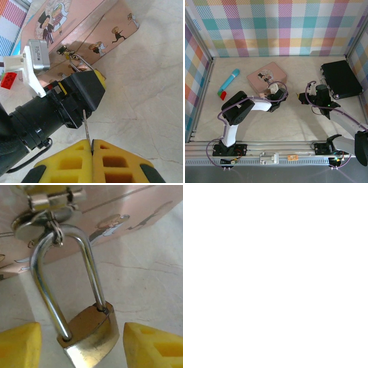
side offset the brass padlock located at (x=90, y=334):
right 3 mm
